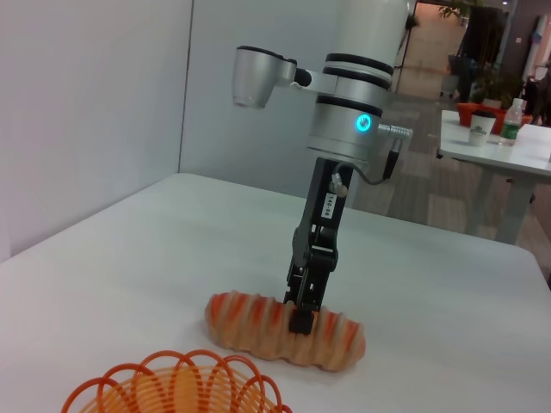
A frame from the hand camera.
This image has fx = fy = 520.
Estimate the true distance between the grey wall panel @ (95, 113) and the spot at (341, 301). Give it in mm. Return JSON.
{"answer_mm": 364}
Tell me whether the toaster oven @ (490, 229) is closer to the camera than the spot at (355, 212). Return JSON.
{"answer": null}
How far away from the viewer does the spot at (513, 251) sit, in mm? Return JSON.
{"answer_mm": 749}
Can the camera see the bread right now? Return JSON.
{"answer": true}
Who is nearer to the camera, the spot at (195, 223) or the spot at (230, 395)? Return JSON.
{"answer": "spot at (230, 395)"}
